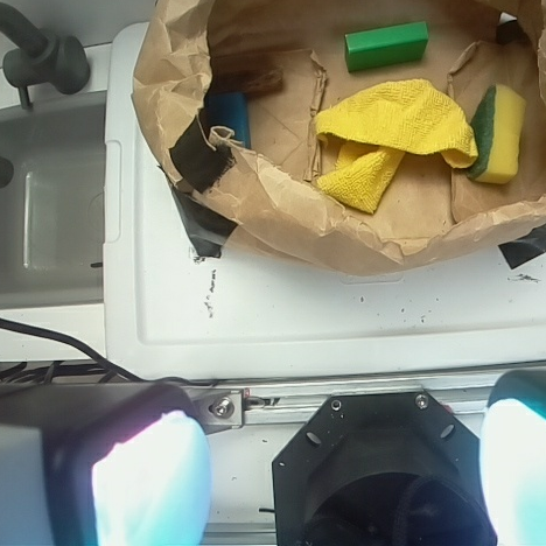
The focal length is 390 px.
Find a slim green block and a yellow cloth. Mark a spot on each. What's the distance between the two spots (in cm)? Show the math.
Slim green block: at (399, 43), depth: about 27.8 cm
Yellow cloth: at (399, 117), depth: about 25.9 cm
Gap in the image plane: about 6.4 cm
Depth gap = 27.8 - 25.9 = 1.9 cm
Total distance = sqrt(gap in the image plane^2 + depth gap^2) = sqrt(6.4^2 + 1.9^2) = 6.7 cm
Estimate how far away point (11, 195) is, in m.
0.310
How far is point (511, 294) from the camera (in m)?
0.286
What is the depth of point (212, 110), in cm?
28.7
